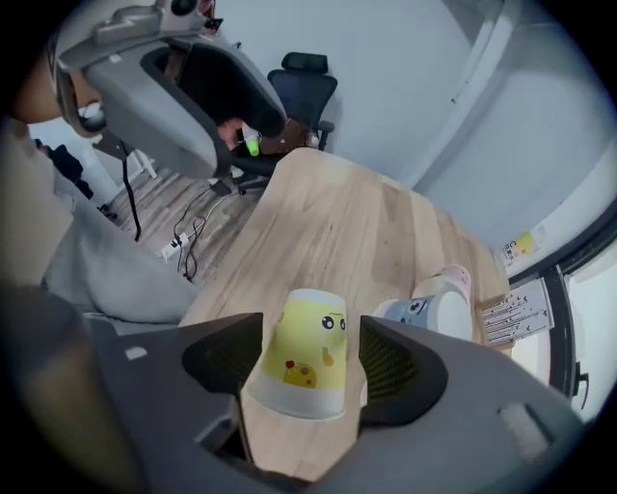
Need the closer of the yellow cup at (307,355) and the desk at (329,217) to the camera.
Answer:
the yellow cup
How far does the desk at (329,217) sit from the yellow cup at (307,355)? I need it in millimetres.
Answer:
180 mm
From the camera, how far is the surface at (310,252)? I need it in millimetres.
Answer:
182 mm
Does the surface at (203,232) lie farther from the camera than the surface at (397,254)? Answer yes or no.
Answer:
yes
